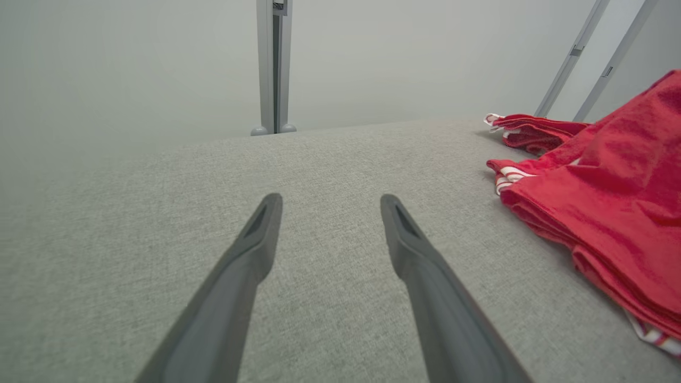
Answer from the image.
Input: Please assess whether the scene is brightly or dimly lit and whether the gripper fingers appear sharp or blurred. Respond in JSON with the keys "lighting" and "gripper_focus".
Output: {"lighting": "bright", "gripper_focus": "blurred"}
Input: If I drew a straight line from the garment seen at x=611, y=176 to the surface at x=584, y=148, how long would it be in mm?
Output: around 56 millimetres
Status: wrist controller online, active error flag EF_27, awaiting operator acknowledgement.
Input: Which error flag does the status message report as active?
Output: EF_27
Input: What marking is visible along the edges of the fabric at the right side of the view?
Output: White stripes
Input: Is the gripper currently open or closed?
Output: Open
